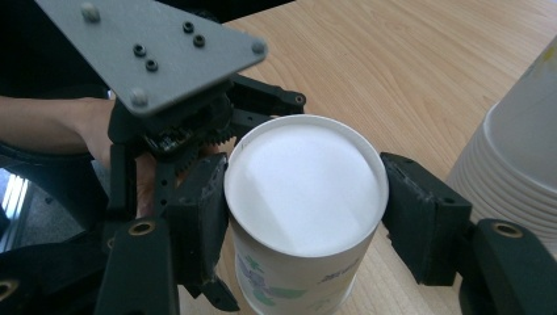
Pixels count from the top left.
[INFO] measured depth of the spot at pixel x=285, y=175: 93 mm
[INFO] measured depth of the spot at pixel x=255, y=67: 379 mm
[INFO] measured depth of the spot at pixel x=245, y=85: 176 mm
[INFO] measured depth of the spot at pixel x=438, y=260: 74 mm
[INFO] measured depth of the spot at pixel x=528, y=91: 125 mm
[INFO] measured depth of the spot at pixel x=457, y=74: 320 mm
